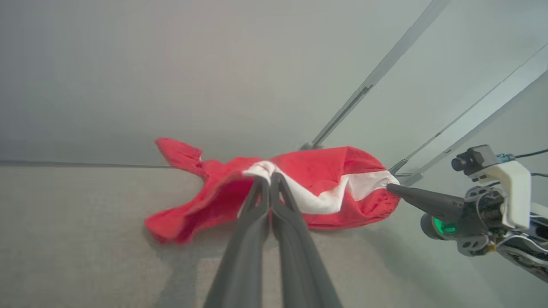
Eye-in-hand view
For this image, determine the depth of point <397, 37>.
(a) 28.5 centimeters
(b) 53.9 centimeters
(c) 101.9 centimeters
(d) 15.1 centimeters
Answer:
b
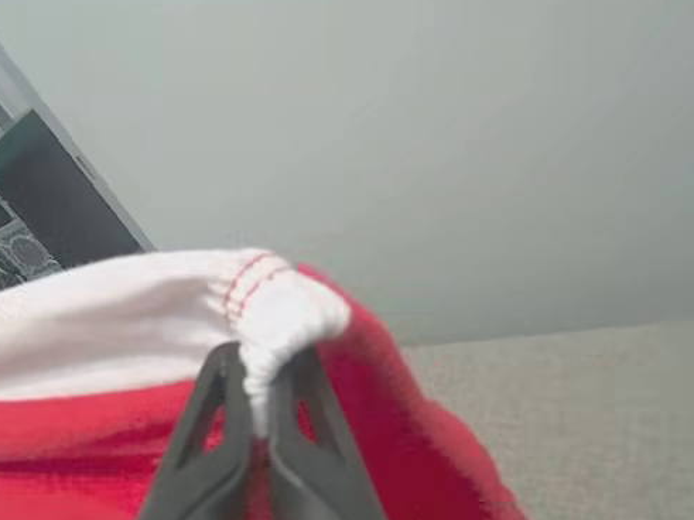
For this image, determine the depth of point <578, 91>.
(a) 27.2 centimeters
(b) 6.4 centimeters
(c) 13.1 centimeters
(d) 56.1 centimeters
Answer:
d
